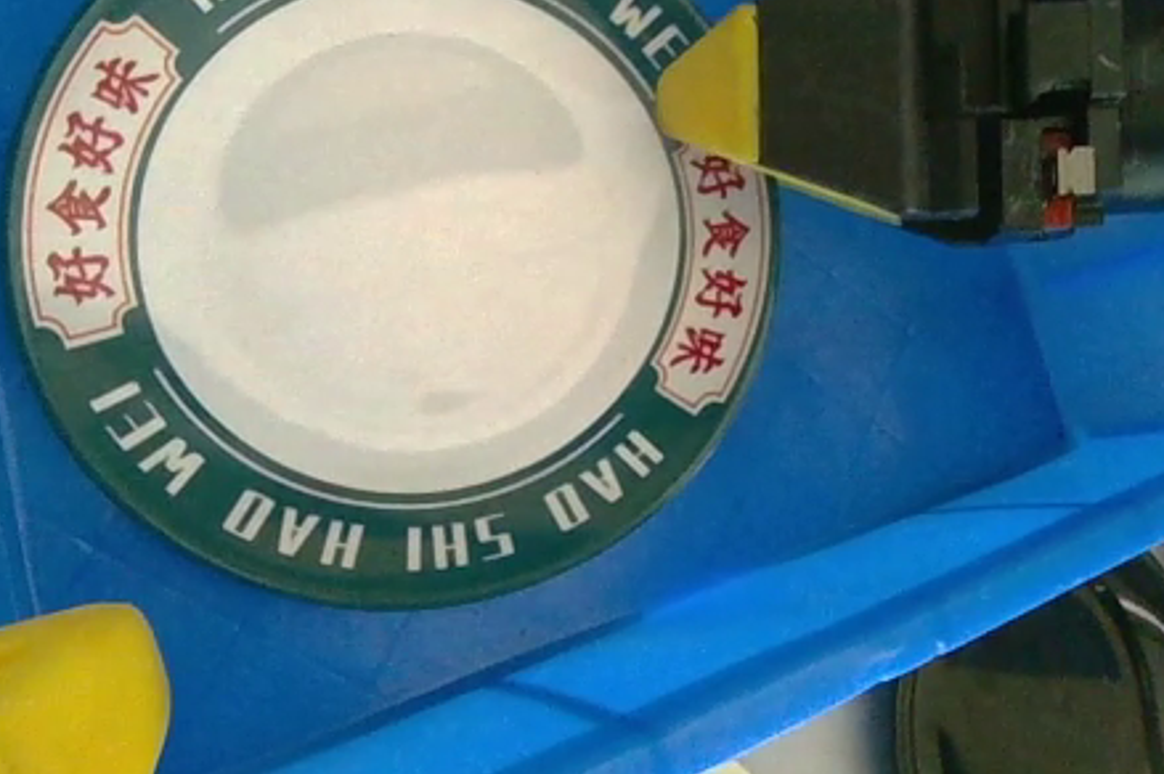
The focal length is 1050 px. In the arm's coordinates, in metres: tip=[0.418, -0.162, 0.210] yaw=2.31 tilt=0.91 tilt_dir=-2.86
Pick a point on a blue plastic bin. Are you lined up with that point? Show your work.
Blue plastic bin: at (955, 404)
Going straight down, the gripper lands at: (295, 644)
Error right in the picture ≈ 0.215 m
Error up in the picture ≈ 0.079 m
Picture right, in the arm's axes = (cos(yaw), sin(yaw)) = (cos(2.31), sin(2.31)) = (-0.674, 0.739)
Picture up, in the arm's axes = (-sin(yaw), cos(yaw)) = (-0.739, -0.674)
Move = error right × picture right + error up × picture up = 0.215 × (-0.674, 0.739) + 0.079 × (-0.739, -0.674) = (-0.203, 0.106) m
Goal = tip + move = (0.418, -0.162) + (-0.203, 0.106) = (0.215, -0.056) m
Distance to move = √((-0.203)² + 0.106²) = 0.229 m
Lined up (within 0.02 m)? 0.229 ≥ 0.02, so no
